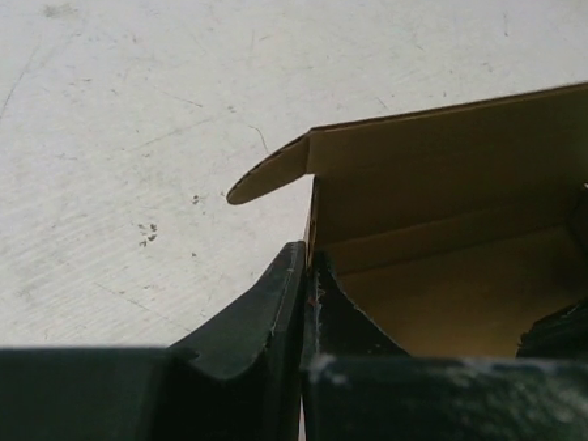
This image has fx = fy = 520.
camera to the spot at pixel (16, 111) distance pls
0.267 m

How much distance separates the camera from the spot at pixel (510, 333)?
0.204 m

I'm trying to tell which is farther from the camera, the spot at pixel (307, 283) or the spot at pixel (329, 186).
the spot at pixel (329, 186)

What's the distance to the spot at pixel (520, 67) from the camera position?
0.286 m

